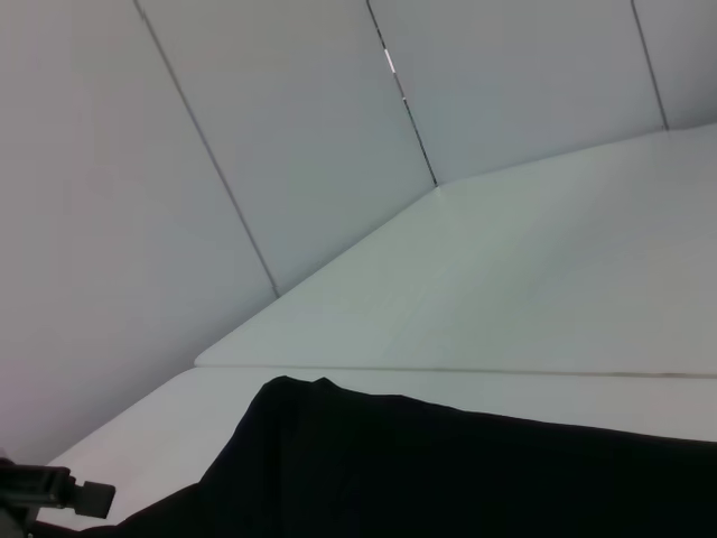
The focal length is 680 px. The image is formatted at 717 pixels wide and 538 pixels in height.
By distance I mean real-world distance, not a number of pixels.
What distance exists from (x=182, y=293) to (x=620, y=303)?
553mm

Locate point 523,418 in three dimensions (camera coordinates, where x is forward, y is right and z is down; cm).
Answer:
(39.4, 9.2, 8.5)

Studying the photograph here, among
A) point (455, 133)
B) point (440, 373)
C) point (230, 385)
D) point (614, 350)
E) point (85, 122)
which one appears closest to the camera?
point (614, 350)

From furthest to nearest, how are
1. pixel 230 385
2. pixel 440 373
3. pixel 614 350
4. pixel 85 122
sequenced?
1. pixel 85 122
2. pixel 230 385
3. pixel 440 373
4. pixel 614 350

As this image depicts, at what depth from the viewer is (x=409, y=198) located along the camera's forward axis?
1.145 meters

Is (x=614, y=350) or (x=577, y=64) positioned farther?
(x=577, y=64)

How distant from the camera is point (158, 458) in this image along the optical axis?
1.992ft

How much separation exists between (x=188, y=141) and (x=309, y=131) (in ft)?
0.651

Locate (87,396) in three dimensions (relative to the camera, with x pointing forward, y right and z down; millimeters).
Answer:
(793, -320, 145)

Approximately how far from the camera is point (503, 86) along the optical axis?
1.025 meters

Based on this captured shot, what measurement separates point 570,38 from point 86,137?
639mm

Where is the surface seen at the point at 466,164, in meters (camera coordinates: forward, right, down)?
(1.136, 0.170, -0.179)

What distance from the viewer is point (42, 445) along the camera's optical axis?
761mm

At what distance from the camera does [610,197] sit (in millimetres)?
766

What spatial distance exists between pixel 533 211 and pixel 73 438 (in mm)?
604

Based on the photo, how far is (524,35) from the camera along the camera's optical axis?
965 millimetres

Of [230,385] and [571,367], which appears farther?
[230,385]

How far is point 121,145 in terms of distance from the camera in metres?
0.833

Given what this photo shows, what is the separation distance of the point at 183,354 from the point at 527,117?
60.5 centimetres

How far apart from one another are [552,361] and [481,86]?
664 millimetres

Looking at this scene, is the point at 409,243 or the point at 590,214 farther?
the point at 409,243

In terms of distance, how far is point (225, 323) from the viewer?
0.908m

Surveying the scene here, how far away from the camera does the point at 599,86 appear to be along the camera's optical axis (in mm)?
938
